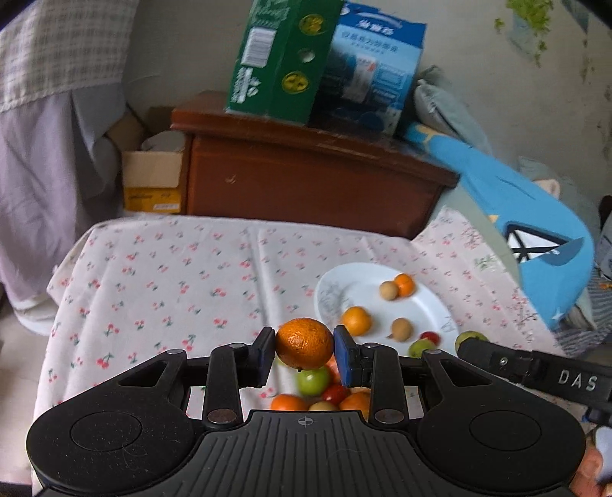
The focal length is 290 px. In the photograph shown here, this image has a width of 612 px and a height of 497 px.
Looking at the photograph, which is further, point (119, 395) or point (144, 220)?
point (144, 220)

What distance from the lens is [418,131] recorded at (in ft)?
1.944

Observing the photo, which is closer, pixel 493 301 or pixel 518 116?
pixel 493 301

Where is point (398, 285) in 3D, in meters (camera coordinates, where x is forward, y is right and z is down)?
(0.387, 0.128, 0.030)

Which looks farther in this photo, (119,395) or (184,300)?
(184,300)

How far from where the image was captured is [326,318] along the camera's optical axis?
313 millimetres

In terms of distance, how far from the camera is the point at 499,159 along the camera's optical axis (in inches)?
34.94

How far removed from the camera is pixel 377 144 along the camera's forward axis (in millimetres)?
418

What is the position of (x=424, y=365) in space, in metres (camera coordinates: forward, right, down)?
(0.088, 0.040, 0.035)

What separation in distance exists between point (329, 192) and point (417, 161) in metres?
0.159

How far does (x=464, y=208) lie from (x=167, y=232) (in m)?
0.500

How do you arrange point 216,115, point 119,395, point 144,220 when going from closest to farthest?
point 119,395 → point 216,115 → point 144,220

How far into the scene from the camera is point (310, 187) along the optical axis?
440 mm

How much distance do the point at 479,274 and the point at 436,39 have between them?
2.499 feet

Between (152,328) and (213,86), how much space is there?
0.675 m

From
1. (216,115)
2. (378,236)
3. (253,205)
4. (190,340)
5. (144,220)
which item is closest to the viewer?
(190,340)

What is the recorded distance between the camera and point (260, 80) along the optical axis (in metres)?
0.312

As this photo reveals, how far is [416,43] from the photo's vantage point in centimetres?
45.9

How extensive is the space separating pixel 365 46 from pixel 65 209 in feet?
2.281

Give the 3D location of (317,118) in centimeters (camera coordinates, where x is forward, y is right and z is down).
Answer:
(49.7, 1.9, -27.9)

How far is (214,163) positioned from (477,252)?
442mm

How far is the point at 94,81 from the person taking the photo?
0.320 metres

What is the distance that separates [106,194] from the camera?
46.1cm
